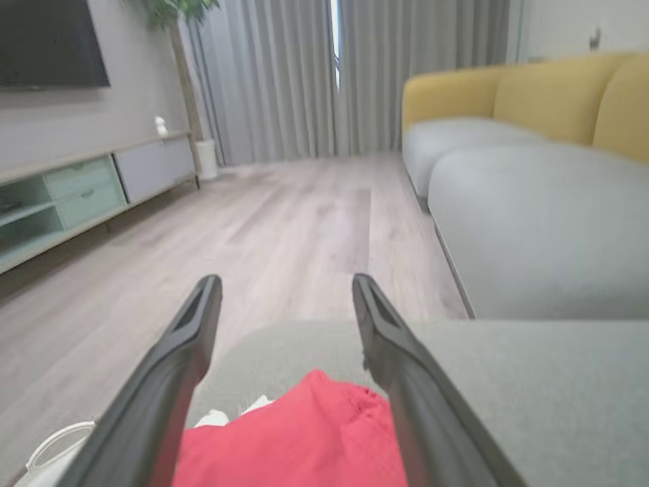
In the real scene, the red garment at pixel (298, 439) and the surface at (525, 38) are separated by 3.3 m, point to point.
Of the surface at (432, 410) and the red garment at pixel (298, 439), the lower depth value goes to the surface at (432, 410).
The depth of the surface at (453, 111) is 2.5 m.
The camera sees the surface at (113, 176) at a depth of 1.8 m.
